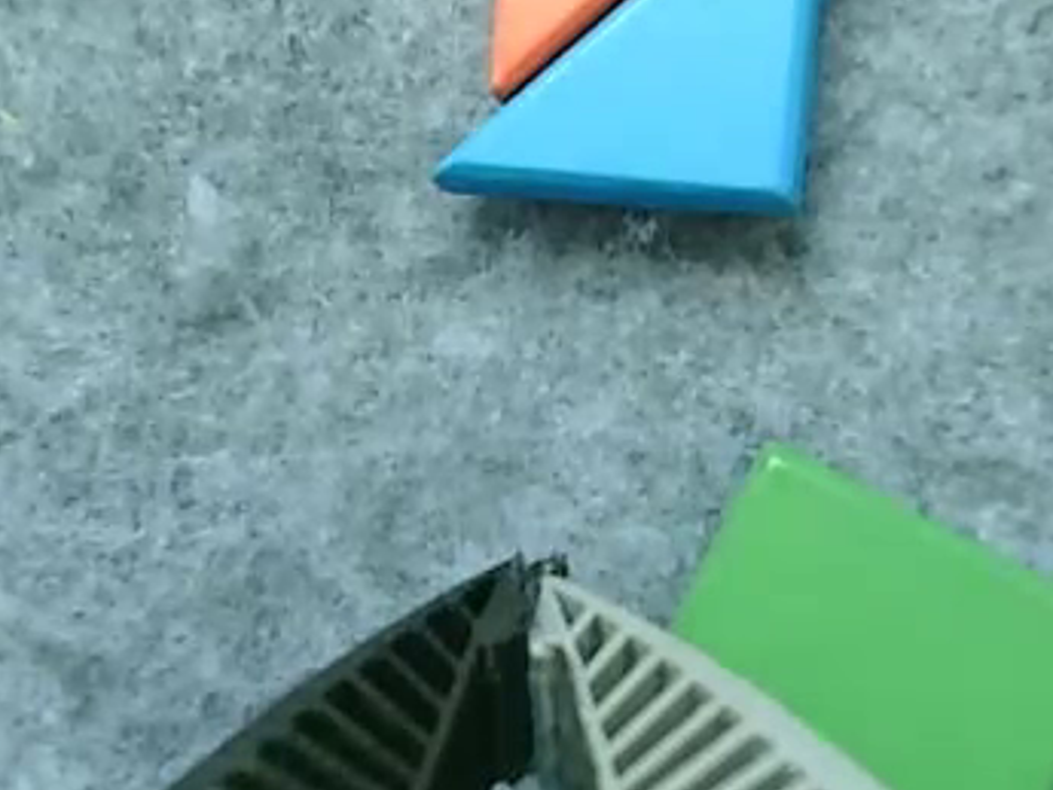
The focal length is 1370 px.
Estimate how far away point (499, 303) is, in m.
0.14
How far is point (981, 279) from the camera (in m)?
0.13
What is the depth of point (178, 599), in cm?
14.0
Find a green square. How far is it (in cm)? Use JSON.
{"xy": [956, 672], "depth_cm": 11.8}
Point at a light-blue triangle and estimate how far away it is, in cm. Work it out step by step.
Position in the image: (679, 102)
Opposite edges: (624, 0), (799, 200)
Apparent size = √((799 - 624)² + (200 - 0)²) = 266 px
Actual size ≈ 2.5 cm
Depth = focal length × actual size / apparent size = 1370 × 2.5 / 266 = 12.9 cm
